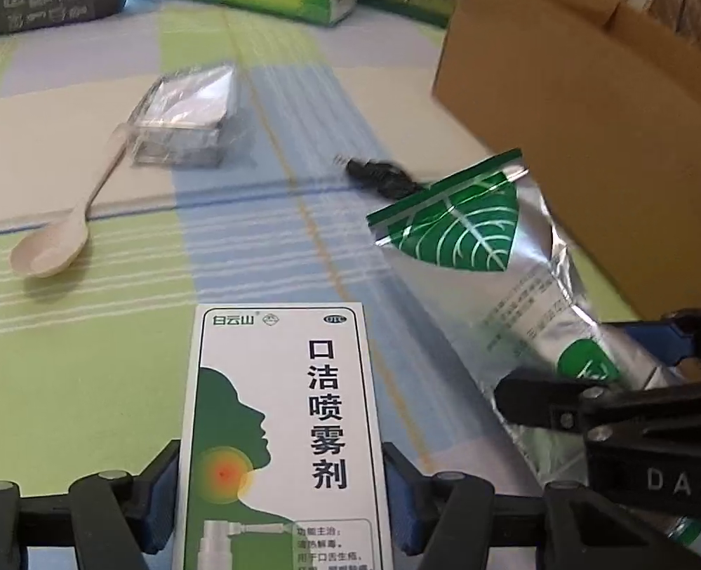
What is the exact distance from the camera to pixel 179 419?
0.19 metres

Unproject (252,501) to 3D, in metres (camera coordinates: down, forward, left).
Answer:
(0.053, 0.118, 0.023)

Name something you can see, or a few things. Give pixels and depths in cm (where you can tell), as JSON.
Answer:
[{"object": "white-and-green spray box", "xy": [284, 433], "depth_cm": 13.2}, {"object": "black cable", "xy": [382, 173]}, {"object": "spoon", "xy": [59, 232], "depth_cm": 24.7}]

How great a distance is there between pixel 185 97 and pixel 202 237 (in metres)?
0.10

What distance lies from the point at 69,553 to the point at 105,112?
0.30 m

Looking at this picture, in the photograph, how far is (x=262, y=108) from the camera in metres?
0.36

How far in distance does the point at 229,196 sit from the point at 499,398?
7.35 inches

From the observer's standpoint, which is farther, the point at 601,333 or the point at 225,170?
the point at 225,170

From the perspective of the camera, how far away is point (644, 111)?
9.88 inches

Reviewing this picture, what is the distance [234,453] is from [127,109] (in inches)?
11.86

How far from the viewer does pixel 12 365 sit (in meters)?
0.19

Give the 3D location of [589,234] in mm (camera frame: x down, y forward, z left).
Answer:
(-34, 315, -155)

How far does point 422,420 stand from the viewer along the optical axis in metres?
0.21

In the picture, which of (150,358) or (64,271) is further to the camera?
(64,271)

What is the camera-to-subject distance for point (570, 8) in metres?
0.40

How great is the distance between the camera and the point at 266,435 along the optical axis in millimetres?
131

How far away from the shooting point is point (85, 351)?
0.20m

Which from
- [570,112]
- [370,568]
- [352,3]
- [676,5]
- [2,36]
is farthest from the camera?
[676,5]
